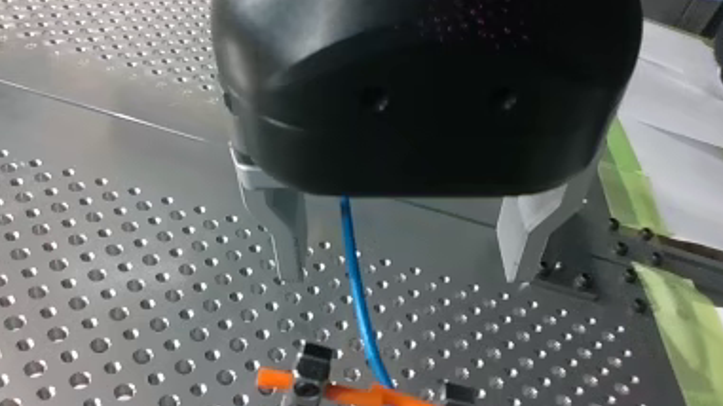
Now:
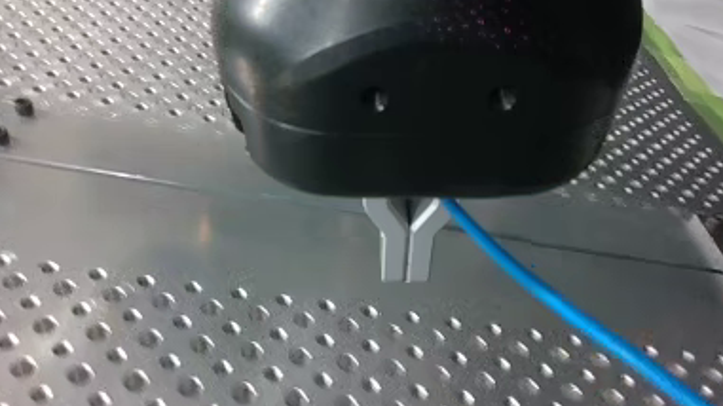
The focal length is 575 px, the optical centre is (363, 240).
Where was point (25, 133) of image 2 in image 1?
out of view
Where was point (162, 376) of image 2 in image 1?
[23, 221]
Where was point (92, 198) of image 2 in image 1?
[16, 104]
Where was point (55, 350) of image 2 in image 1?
out of view
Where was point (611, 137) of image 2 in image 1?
hidden
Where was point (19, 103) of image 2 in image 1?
out of view
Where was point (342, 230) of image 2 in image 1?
[205, 155]
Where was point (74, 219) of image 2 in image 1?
out of view
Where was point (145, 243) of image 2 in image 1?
[44, 139]
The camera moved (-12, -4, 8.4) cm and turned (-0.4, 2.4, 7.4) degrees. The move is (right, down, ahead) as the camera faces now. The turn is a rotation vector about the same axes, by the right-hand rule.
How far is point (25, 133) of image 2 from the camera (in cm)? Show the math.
Same point in image 1: out of view, so can't triangulate
Depth by eye ≈ 31.2 cm
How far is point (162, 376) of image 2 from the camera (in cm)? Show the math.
Same point in image 1: (23, 221)
Lens distortion: small
With the camera's turn undone = (23, 221) rotated by (0.4, -2.4, -7.4) degrees = (-10, 263)
Disparity in x = -10 − 162 = -172 px
Pixels from centre = -10 − 363 = -373 px
Depth = (focal length × move right − pixels from centre × move ahead) ÷ disparity = (575 × (-12) − (-373) × 8.4) ÷ (-172) = (-6900 − (-3133.2)) ÷ (-172) = -3766.8 ÷ (-172) = 21.9 cm
